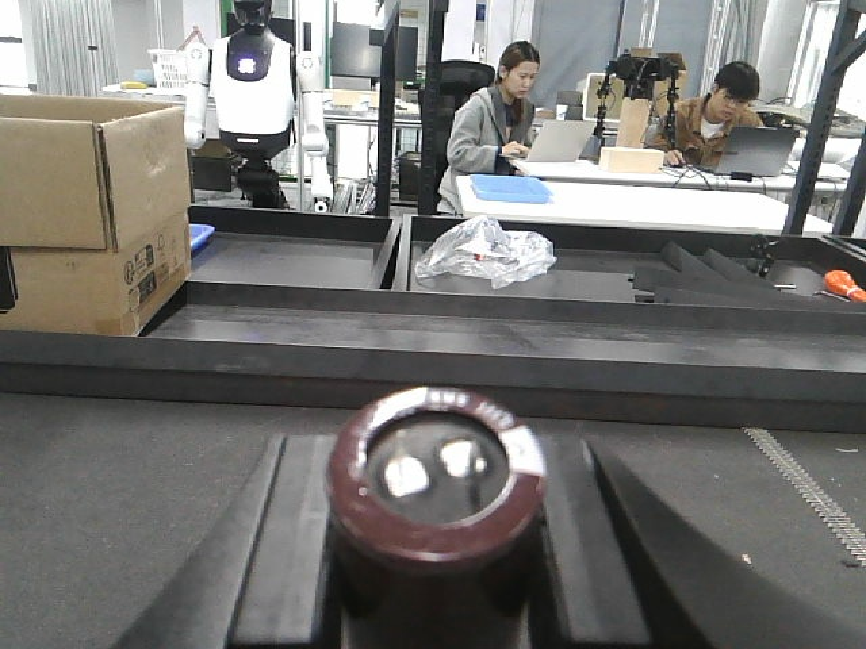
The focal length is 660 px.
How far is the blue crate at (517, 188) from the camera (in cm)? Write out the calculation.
Physical span ≈ 24.5 cm
Opposite edges: (472, 187), (549, 190)
Span in pixels = √((549 - 472)² + (190 - 187)²) = 77 px
Depth = focal length · physical span / span in pixels = 660 · 24.5 / 77 = 210.0 cm
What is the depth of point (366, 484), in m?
0.081
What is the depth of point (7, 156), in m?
0.673
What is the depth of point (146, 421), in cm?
70.7
